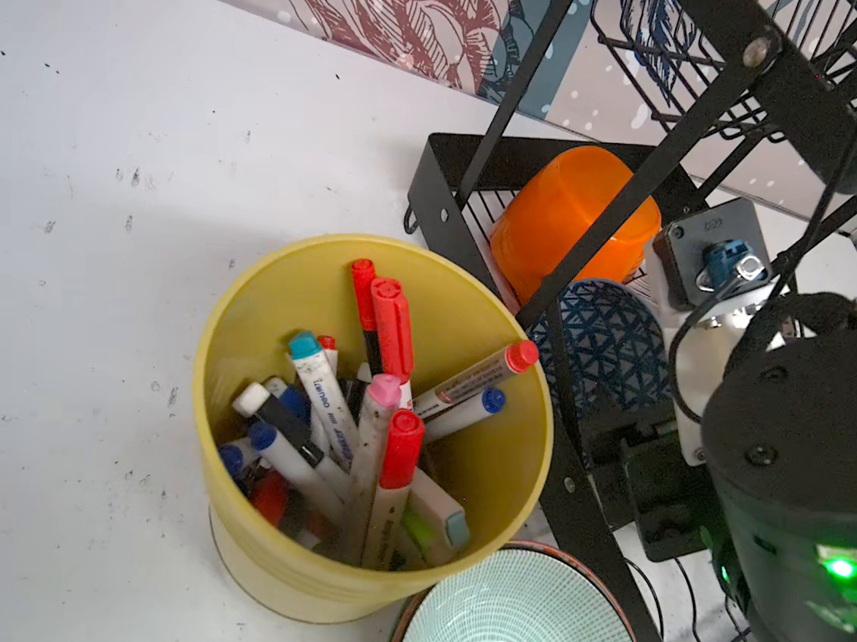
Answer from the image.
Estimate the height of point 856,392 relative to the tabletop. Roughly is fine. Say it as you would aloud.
twenty-three centimetres

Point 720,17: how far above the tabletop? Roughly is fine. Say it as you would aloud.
twenty-four centimetres

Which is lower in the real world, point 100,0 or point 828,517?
point 100,0

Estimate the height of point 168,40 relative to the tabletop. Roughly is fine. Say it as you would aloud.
zero centimetres

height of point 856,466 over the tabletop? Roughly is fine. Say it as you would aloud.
twenty-three centimetres

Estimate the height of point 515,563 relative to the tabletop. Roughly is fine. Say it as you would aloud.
eight centimetres

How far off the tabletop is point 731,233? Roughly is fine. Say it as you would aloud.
twenty centimetres

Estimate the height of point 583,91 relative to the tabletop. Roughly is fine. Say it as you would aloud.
two centimetres

